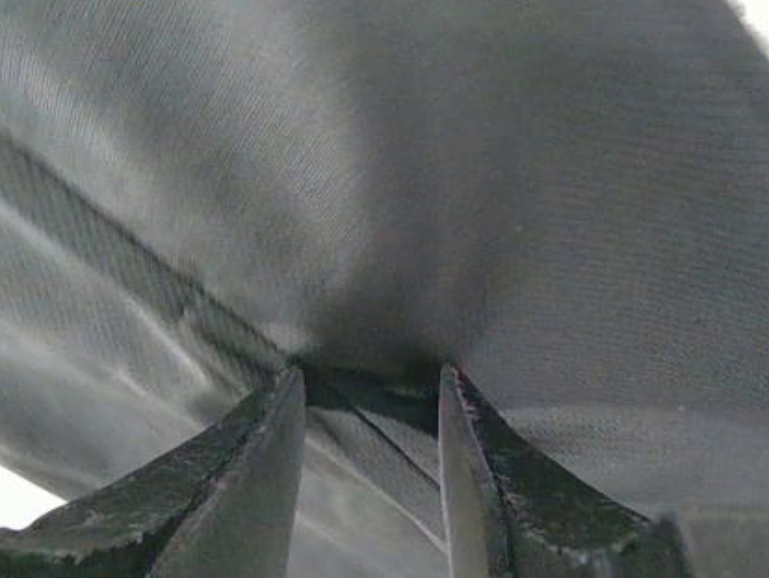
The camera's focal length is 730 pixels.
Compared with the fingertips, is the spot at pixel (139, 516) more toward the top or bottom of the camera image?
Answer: The spot at pixel (139, 516) is closer to the bottom edge than the fingertips.
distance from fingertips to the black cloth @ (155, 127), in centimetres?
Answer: 6.4 cm from the fingertips.
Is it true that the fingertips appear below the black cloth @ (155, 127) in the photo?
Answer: Yes.
